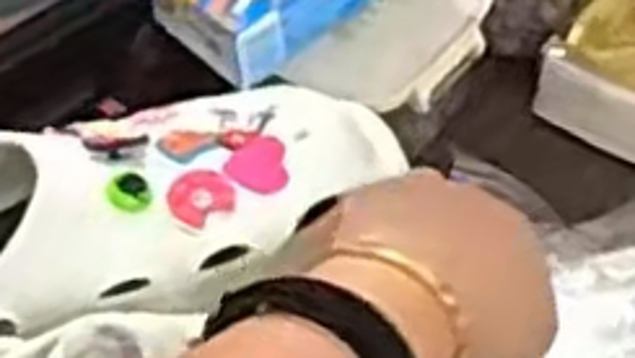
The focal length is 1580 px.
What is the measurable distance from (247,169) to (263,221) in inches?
0.91

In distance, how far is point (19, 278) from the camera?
60.4 cm

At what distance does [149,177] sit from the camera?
0.624m

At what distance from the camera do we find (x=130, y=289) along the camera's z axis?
0.617m

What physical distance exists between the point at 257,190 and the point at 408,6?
15.5 centimetres

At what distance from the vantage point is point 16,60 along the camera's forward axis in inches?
27.71

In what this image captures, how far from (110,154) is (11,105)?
99 millimetres

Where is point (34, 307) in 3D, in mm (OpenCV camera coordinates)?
(-108, 49, 608)

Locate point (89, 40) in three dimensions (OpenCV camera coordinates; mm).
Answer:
(-105, -64, 726)

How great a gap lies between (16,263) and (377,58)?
206 mm

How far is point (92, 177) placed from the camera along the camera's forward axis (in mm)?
612

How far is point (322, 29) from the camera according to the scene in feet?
2.394

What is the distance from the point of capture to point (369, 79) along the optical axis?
718 millimetres

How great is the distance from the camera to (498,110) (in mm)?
778

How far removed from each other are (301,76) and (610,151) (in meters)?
0.154

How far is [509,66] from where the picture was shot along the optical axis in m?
0.784

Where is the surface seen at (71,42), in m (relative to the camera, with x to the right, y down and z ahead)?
(-0.112, -0.062, 0.720)
